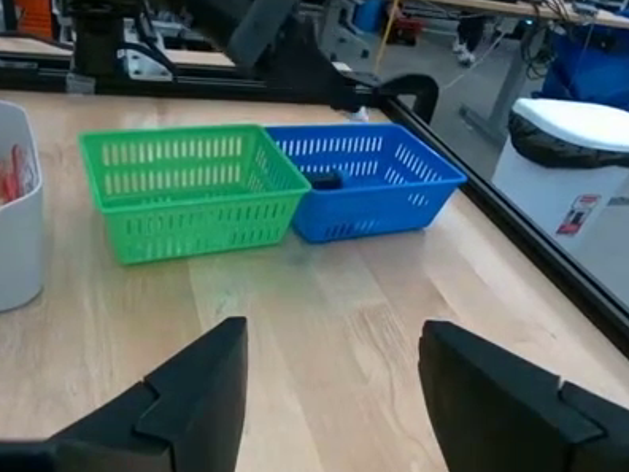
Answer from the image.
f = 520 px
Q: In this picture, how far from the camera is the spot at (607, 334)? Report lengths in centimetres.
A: The camera is 39.6 cm from the spot at (607, 334).
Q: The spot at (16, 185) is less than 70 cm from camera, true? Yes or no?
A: Yes
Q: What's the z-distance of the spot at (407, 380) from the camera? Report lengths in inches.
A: 12.7 in or so.
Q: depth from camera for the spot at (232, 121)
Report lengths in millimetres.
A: 594 mm or so.
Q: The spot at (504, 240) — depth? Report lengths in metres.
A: Approximately 0.485 m.
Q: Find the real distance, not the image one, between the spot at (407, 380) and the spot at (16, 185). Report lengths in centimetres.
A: Around 28.2 cm.
